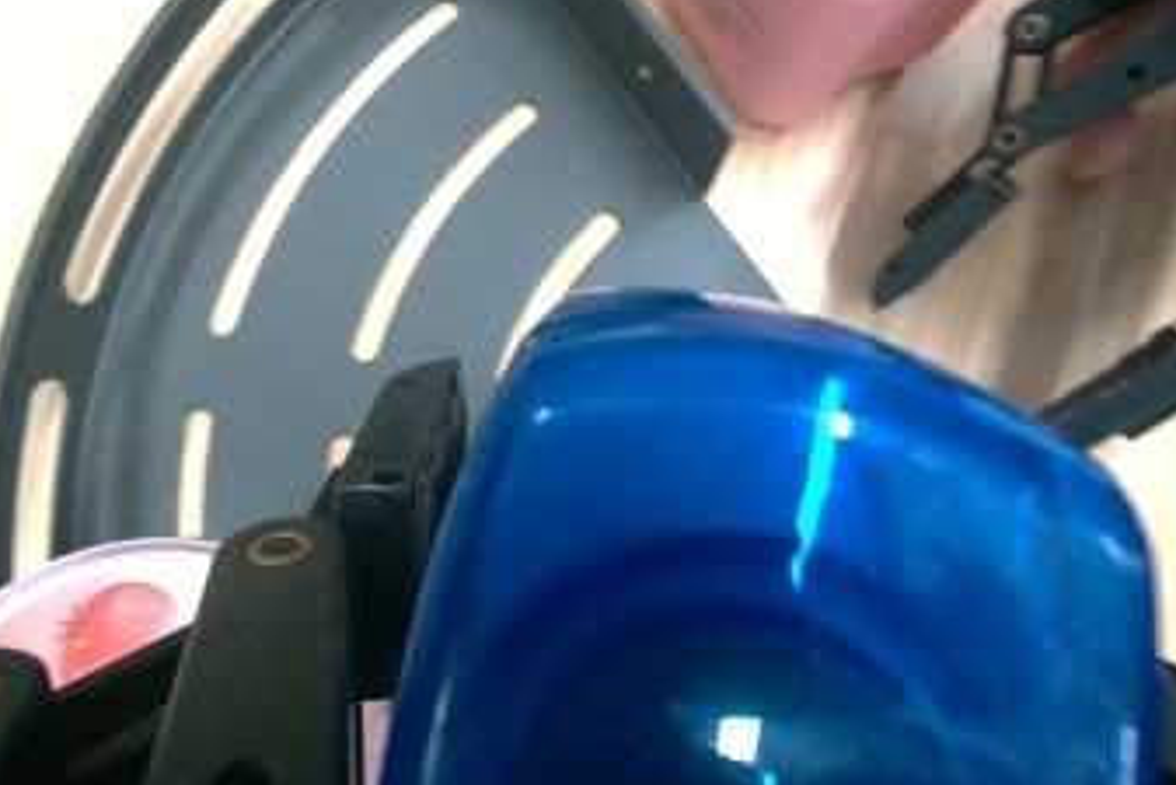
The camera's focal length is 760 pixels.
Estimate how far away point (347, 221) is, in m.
0.212
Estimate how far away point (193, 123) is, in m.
0.211
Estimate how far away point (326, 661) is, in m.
0.060
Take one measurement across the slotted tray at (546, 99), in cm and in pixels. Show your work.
Physical size ≈ 17.0 cm
Edge pixels: (11, 309), (731, 124)
Size in the image = √((731 − 11)² + (309 − 124)²) = 743 px
